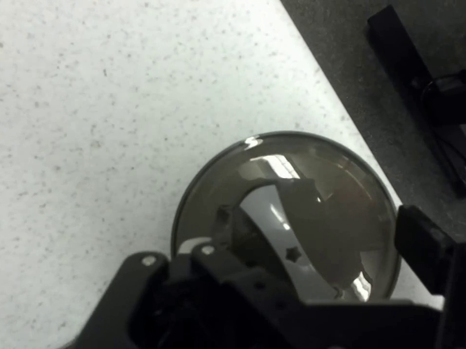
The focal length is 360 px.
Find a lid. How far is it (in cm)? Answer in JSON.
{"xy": [287, 201], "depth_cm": 16.4}
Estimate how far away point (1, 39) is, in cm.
17.4
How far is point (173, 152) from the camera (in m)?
0.18
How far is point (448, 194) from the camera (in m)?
1.02
